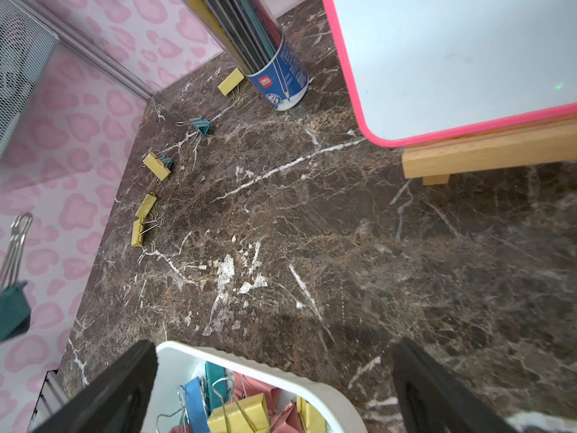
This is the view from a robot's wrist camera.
the wooden stand at (557, 143) lateral side relative to the gripper	right
Own-frame vertical gripper shift toward the wooden stand at (557, 143)	up
the wooden stand at (557, 143) forward offset from the fingertips along the approach axis (centimeters)	8
